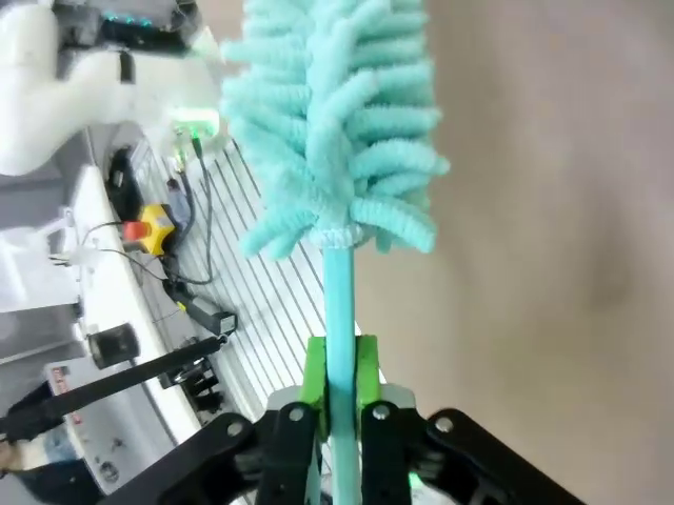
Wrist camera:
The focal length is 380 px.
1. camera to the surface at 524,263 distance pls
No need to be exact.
Approx. 10 in
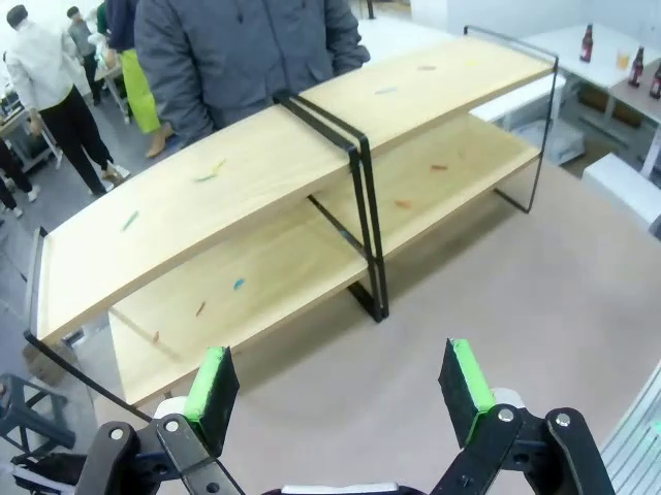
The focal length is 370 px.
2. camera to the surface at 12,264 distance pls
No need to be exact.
Approx. 82 in
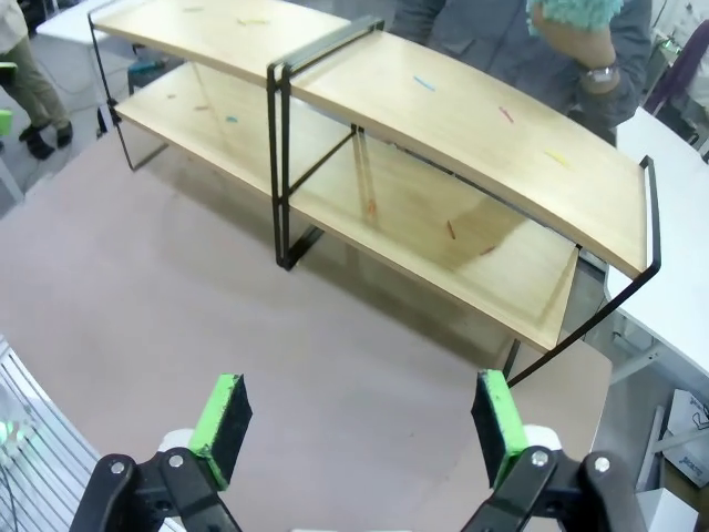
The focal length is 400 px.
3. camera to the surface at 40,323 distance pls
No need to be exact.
Approx. 21 in
